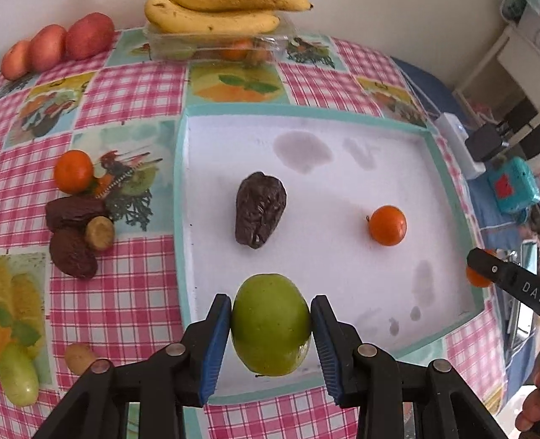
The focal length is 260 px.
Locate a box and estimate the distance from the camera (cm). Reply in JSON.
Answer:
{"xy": [217, 48], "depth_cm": 25.2}

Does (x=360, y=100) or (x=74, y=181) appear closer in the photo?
(x=74, y=181)

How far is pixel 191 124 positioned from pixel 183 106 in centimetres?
4.1

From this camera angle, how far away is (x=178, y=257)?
160 millimetres

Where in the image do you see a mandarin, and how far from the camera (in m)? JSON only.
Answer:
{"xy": [387, 225], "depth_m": 0.206}

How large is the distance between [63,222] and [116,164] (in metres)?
0.079

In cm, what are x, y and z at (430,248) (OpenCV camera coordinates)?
(17.8, 3.0, 24.4)

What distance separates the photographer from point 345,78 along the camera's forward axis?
0.343 meters

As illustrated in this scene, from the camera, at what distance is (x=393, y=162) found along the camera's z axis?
0.275m

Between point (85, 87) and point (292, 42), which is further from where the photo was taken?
point (292, 42)

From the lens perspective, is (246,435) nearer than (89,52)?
Yes

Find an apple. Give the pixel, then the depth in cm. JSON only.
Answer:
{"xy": [271, 326], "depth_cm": 9.9}

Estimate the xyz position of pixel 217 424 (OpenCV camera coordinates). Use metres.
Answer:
(-0.039, 0.152, 0.145)

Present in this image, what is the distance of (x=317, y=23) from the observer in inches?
14.61

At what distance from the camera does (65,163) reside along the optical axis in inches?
6.47

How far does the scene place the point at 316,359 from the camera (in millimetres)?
181

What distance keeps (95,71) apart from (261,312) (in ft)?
1.219

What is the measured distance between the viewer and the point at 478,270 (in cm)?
16.5

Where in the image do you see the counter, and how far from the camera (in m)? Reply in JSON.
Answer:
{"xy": [129, 286], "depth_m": 0.172}

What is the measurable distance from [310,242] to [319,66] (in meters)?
0.288

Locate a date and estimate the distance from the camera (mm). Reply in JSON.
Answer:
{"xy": [260, 215], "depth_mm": 186}

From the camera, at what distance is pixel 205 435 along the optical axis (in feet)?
0.454
